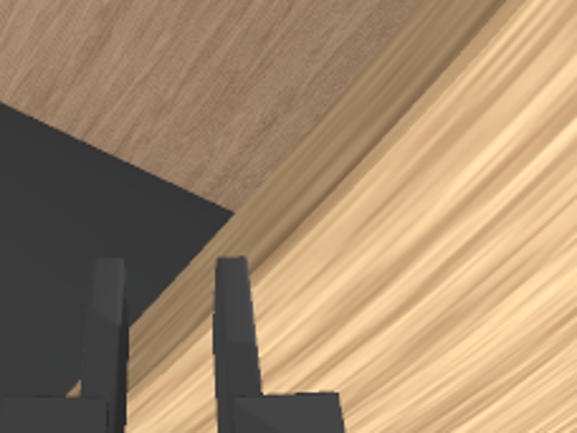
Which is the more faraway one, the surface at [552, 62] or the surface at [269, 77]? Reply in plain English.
Of the pair the surface at [552, 62] and the surface at [269, 77], the one farther out is the surface at [269, 77].
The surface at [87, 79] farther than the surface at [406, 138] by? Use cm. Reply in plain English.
The range offset of the surface at [87, 79] beyond the surface at [406, 138] is 86.2 centimeters.
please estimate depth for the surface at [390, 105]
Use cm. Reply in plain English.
Seen from the camera, the surface at [390, 105] lies at a depth of 15.4 centimeters.
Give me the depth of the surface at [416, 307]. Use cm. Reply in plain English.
In camera coordinates, the surface at [416, 307] has a depth of 18.9 centimeters.
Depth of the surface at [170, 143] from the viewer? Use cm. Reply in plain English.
The photo places the surface at [170, 143] at a depth of 110.8 centimeters.
